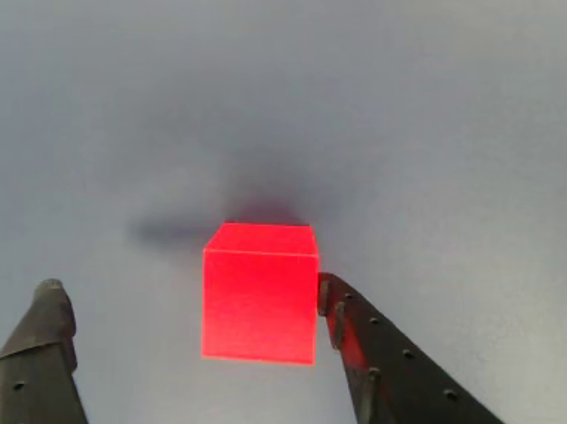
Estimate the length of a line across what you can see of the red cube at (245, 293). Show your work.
Physical size: about 3.6 cm
Edges: (203, 292), (318, 295)
Size in the image = sqrt((318 - 203)^2 + (295 - 292)^2) = 115 px
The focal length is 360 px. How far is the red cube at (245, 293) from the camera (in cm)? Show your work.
Depth = focal length * physical size / size in the image = 360 * 3.6 / 115 = 11.3 cm
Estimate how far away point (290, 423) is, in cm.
15.9
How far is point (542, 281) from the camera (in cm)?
15.1
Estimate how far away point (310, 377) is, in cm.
15.7
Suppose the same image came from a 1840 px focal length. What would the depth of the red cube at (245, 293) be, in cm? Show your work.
Depth = focal length * physical size / size in the image = 1840 * 3.6 / 115 = 57.6 cm
